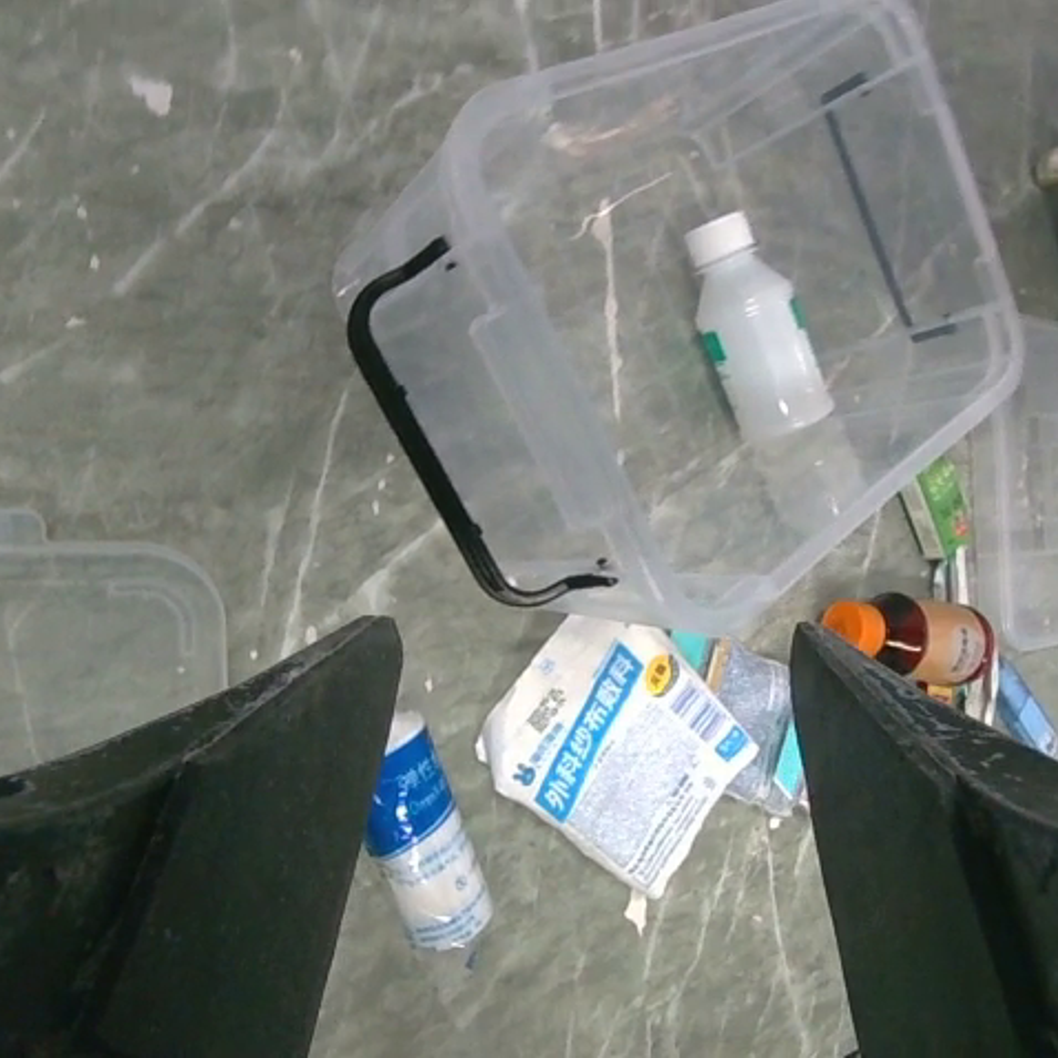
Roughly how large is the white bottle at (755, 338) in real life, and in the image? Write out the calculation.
Actual size ≈ 9.9 cm
Edges: (715, 220), (787, 432)
Size in the image = sqrt((787 - 715)^2 + (432 - 220)^2) = 224 px
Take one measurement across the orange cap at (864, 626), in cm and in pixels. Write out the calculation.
Actual size ≈ 3.0 cm
Edges: (832, 604), (884, 639)
Size in the image = sqrt((884 - 832)^2 + (639 - 604)^2) = 63 px
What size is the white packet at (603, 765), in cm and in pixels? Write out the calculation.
Actual size ≈ 8.5 cm
Edges: (558, 829), (680, 660)
Size in the image = sqrt((680 - 558)^2 + (829 - 660)^2) = 208 px
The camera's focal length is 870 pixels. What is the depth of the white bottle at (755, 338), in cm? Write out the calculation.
Distance = focal length * actual size / size in the image = 870 * 9.9 / 224 = 38.5 cm
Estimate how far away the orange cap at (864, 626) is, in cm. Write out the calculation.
Distance = focal length * actual size / size in the image = 870 * 3.0 / 63 = 41.4 cm
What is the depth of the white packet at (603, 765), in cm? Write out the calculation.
Distance = focal length * actual size / size in the image = 870 * 8.5 / 208 = 35.6 cm
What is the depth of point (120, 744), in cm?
8.9
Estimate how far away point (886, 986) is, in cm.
9.7
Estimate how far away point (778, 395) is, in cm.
39.0
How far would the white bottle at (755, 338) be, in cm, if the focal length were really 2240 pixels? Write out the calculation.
Distance = focal length * actual size / size in the image = 2240 * 9.9 / 224 = 99.0 cm
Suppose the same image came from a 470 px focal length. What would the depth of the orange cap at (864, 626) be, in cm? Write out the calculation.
Distance = focal length * actual size / size in the image = 470 * 3.0 / 63 = 22.4 cm
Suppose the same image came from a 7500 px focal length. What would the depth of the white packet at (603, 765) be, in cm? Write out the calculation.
Distance = focal length * actual size / size in the image = 7500 * 8.5 / 208 = 306.5 cm
